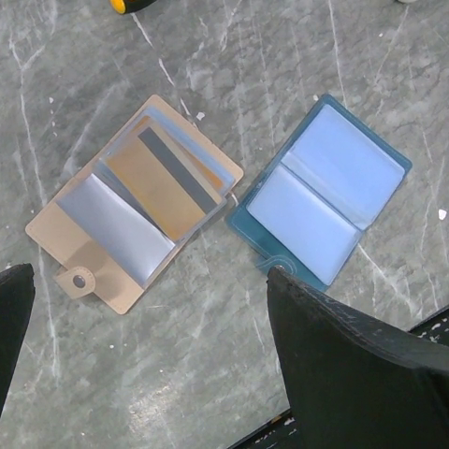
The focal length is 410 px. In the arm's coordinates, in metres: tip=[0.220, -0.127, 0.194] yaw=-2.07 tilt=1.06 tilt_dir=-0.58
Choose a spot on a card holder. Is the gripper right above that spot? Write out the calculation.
Card holder: pixel (112, 228)
Where the gripper would land: (127, 284)
Error right in the picture: about -0.013 m
Error up in the picture: about 0.044 m
Picture right, in the arm's axes = (cos(yaw), sin(yaw)) = (cos(-2.07), sin(-2.07)) = (-0.479, -0.878)
Picture up, in the arm's axes = (-sin(yaw), cos(yaw)) = (0.878, -0.479)
Move = error right * picture right + error up * picture up = -0.013 * (-0.479, -0.878) + 0.044 * (0.878, -0.479) = (0.045, -0.010) m
Target = tip + move = (0.220, -0.127) + (0.045, -0.010) = (0.265, -0.137) m
Distance to move = sqrt(0.045^2 + (-0.010)^2) = 0.046 m
Lined up (within 0.02 m)? 0.046 >= 0.02, so no
